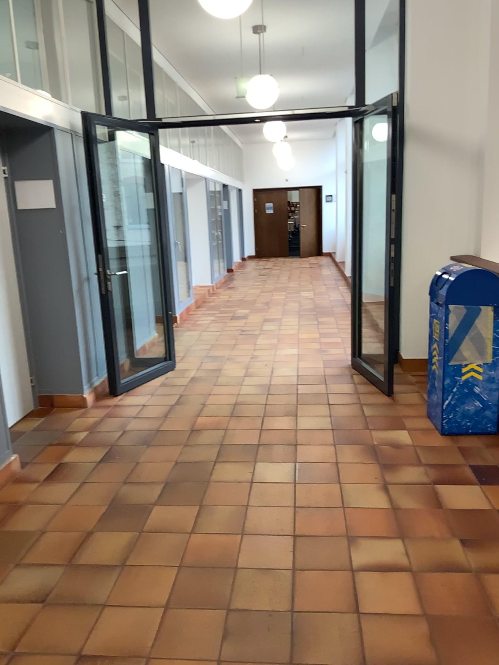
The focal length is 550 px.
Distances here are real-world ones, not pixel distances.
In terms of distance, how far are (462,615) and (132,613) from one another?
4.07 ft

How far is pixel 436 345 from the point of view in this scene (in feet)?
11.7

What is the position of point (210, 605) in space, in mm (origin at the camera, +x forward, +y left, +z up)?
(2148, 147, -1090)

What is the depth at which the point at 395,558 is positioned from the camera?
239cm

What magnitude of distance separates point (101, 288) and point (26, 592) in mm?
2740

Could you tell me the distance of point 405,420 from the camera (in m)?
3.88

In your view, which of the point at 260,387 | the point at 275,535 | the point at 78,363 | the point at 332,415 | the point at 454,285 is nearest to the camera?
the point at 275,535

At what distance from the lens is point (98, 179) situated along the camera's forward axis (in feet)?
14.5

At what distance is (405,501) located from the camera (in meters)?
2.84

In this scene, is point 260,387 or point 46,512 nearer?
point 46,512

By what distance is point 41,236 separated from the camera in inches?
165

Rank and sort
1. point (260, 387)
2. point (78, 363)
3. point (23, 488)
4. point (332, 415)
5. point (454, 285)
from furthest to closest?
point (260, 387) > point (78, 363) > point (332, 415) > point (454, 285) > point (23, 488)

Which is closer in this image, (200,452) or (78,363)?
(200,452)

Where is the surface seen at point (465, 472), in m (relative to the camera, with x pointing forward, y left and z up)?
(3.11, -1.22, -0.83)

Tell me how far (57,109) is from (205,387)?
246 cm

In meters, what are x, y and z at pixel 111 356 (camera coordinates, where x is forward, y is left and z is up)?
(4.78, 1.18, -0.27)

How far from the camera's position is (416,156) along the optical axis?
16.0 ft

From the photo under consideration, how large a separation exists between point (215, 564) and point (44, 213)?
294cm

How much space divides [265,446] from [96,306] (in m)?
1.96

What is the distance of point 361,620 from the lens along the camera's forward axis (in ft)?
6.71

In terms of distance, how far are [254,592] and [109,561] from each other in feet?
2.22

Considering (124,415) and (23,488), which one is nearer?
(23,488)

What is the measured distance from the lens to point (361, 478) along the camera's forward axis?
310cm
